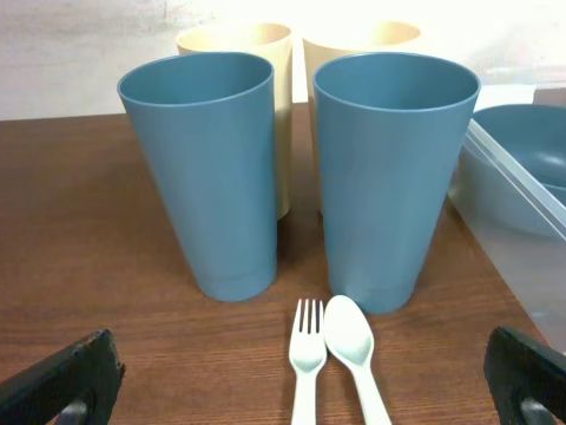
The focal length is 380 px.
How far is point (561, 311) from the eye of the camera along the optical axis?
23.1cm

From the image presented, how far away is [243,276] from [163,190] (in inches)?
3.53

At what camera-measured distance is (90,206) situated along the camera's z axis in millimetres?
424

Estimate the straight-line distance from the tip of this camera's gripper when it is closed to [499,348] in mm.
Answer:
47

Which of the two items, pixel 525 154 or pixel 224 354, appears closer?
pixel 224 354

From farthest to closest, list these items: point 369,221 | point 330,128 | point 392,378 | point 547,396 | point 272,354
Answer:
point 272,354
point 392,378
point 369,221
point 330,128
point 547,396

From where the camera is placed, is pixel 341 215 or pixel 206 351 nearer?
pixel 341 215

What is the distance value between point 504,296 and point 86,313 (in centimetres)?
32.8

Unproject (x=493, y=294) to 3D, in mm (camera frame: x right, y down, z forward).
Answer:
(166, 65, 290)

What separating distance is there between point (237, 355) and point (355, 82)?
202 millimetres

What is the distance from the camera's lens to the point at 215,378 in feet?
0.84

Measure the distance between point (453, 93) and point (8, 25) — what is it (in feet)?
1.94

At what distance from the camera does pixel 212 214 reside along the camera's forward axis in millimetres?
246

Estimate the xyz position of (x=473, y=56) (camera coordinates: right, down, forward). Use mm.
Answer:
(292, -239, 565)

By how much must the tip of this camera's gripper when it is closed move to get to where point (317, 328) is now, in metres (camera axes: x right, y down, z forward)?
(0.020, 0.050, 0.182)

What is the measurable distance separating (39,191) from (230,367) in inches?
13.13

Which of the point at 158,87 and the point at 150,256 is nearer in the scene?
the point at 158,87

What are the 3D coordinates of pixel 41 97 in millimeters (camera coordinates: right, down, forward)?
(-363, -173, 597)

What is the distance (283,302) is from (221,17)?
41.8 centimetres

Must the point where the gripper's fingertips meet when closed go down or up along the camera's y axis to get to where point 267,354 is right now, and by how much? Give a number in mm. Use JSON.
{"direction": "down", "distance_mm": 65}

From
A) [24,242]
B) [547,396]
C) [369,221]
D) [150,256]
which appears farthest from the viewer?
[24,242]

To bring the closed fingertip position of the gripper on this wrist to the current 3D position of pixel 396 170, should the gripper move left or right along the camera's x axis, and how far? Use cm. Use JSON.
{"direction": "right", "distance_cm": 5.4}

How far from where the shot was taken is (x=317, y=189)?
1.325 feet

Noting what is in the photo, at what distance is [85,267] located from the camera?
0.35m

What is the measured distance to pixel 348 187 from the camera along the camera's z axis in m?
0.22

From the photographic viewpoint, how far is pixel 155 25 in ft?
1.76

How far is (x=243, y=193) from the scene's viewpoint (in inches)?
9.57
